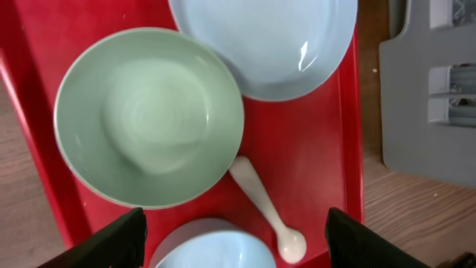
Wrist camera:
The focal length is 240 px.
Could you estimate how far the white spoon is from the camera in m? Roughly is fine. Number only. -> 0.24
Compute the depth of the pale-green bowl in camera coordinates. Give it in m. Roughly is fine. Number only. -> 0.20
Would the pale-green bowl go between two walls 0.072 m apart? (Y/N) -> N
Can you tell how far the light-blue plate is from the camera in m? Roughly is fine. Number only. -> 0.23
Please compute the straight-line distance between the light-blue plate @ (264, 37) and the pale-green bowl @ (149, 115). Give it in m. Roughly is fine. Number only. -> 0.13
